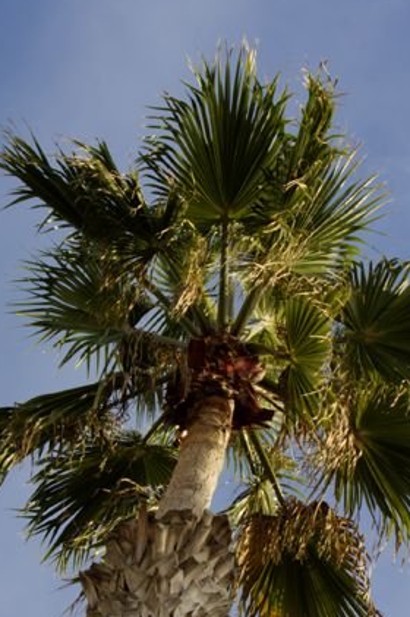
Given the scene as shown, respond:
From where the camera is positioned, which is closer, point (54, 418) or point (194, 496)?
point (194, 496)

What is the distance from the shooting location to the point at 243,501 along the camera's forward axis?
9411mm

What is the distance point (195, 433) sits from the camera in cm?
769

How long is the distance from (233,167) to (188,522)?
99.0 inches

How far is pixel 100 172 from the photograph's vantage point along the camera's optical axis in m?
8.60

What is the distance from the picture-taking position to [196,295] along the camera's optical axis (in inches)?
315

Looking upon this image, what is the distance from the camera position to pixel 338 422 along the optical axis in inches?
318

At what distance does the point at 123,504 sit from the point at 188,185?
222cm

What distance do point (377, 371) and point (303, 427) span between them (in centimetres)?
64

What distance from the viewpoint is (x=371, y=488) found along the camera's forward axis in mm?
8732

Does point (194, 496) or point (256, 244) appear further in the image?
point (256, 244)

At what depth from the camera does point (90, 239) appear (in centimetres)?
868

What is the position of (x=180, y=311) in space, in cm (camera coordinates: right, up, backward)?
(-14, -2, -790)

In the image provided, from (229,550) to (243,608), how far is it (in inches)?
75.2

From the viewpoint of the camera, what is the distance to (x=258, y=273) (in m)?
8.17

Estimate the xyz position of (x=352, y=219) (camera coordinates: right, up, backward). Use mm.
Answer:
(943, 569, -8859)

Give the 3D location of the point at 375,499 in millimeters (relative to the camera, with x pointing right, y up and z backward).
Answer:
(1100, -1224, -8750)

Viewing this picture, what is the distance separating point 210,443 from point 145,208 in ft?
5.66

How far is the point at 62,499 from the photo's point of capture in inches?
362

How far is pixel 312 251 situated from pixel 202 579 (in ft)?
9.62
